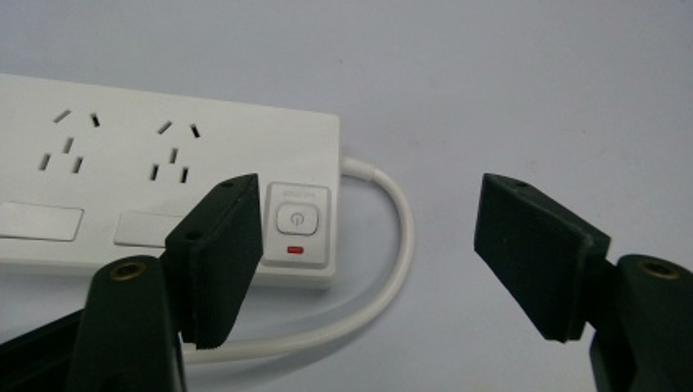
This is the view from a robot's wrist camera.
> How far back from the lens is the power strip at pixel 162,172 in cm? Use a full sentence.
The estimated depth of the power strip at pixel 162,172 from the camera is 15.7 centimeters.
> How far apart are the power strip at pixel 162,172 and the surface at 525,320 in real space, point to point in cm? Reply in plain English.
Straight-line distance, the power strip at pixel 162,172 to the surface at 525,320: 19.4 centimeters.
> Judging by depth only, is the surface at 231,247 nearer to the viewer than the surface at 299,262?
Yes.
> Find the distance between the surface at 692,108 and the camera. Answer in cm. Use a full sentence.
Along the camera's viewing axis, the surface at 692,108 is 27.4 centimeters out.
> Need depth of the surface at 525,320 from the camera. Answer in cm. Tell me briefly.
The surface at 525,320 is at a depth of 18.5 centimeters.
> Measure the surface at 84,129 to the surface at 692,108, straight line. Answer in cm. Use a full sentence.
In the real scene, the surface at 84,129 and the surface at 692,108 are separated by 40.6 centimeters, point to point.
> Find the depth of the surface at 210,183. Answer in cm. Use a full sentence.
From the viewpoint of this photo, the surface at 210,183 is 15.9 centimeters away.
